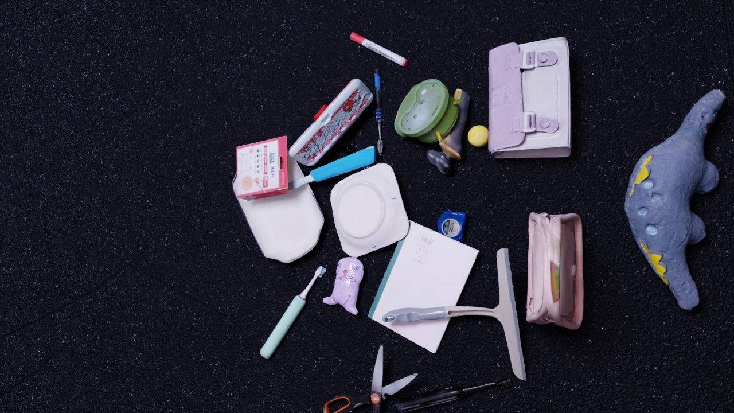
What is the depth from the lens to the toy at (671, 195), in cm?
84.7
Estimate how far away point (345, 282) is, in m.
1.02
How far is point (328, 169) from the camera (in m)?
1.07
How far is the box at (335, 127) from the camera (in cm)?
106.4
